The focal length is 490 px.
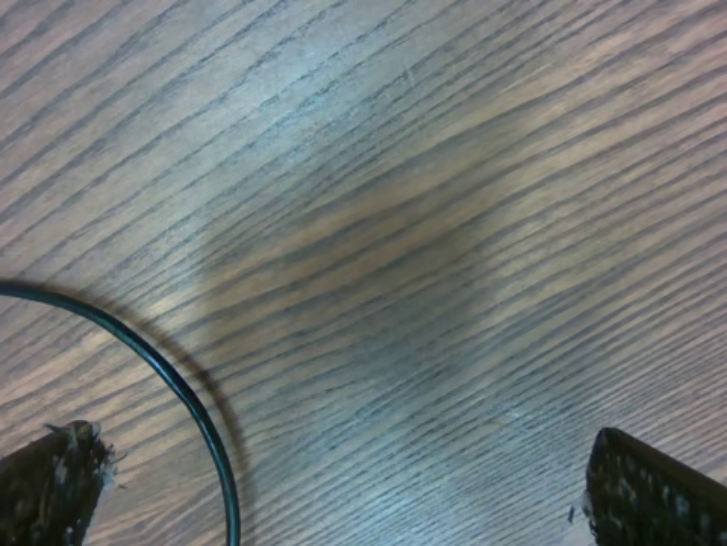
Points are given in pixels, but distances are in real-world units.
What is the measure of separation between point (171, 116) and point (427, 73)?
0.087 metres

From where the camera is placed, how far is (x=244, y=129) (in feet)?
0.544

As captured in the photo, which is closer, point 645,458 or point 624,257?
point 645,458

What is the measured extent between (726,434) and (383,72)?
189mm

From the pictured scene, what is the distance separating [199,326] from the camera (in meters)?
0.178

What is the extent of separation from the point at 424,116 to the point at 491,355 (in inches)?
3.53

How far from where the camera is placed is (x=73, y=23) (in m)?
0.158

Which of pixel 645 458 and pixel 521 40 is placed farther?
pixel 521 40

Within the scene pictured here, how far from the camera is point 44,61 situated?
0.523 ft

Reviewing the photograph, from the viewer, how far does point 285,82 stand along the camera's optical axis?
163 millimetres

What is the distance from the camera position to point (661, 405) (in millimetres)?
190

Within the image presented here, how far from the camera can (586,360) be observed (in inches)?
7.29

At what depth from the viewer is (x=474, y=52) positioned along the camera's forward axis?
163 mm

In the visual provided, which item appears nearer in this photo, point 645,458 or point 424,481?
point 645,458

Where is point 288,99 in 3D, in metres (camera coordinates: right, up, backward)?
(-0.025, 0.058, -0.165)

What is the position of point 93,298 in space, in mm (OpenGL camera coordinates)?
(-98, -9, -175)

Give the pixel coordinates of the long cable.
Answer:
(184, 378)

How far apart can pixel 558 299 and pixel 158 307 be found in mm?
145
